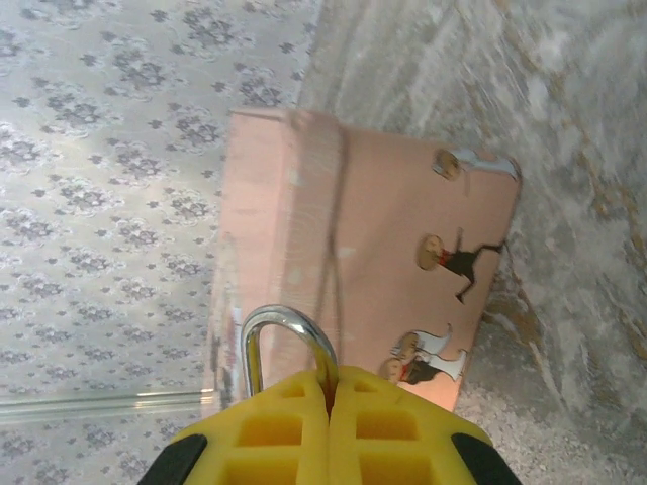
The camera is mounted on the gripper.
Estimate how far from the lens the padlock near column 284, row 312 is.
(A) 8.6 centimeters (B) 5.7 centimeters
(A)
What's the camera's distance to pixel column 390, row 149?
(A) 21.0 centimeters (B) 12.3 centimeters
(B)
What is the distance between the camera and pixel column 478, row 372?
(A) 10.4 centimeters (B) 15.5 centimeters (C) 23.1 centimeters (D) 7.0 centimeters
(B)
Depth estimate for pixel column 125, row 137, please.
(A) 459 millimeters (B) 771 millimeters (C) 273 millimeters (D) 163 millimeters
(A)
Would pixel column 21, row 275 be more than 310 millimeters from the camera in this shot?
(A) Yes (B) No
(A)
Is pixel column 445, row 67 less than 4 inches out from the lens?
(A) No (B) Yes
(A)
